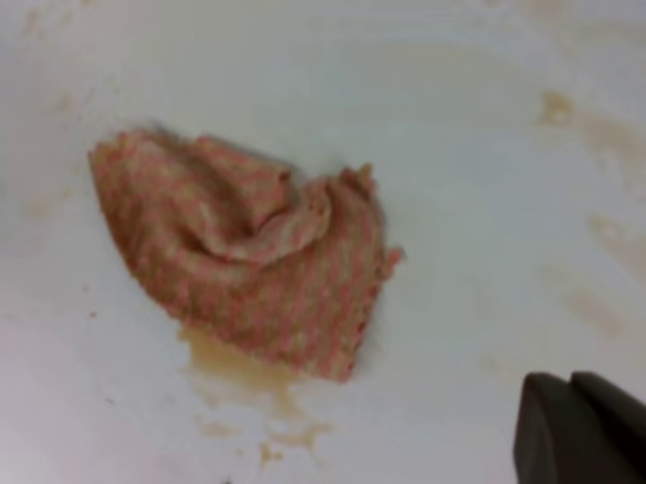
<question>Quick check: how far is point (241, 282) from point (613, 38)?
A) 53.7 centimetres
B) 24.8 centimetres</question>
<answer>B</answer>
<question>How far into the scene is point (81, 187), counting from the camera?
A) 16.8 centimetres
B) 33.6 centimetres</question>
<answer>B</answer>
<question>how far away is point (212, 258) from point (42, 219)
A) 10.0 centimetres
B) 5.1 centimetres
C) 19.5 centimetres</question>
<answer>A</answer>
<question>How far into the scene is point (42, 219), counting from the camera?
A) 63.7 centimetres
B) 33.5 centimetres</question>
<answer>B</answer>
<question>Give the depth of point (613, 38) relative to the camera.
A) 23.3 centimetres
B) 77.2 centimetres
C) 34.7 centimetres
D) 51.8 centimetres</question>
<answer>C</answer>
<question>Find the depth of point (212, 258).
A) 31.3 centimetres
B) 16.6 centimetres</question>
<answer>A</answer>
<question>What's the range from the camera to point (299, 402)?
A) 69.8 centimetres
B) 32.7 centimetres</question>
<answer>B</answer>
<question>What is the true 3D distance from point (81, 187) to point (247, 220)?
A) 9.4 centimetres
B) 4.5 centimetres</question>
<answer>A</answer>
